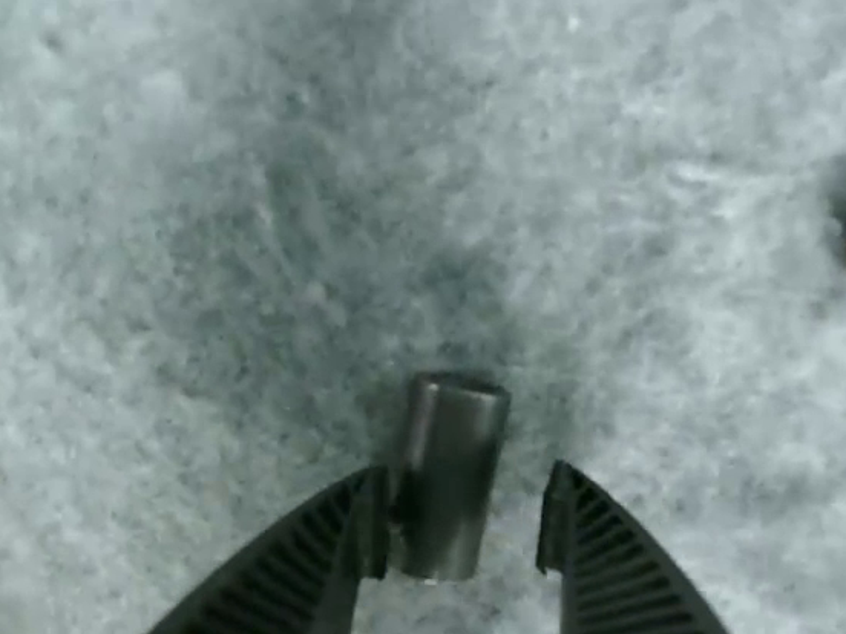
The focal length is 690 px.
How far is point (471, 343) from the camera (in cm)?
12.7
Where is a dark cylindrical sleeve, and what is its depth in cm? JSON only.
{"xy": [451, 450], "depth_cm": 11.6}
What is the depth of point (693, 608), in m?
0.089
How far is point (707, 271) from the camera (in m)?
0.118
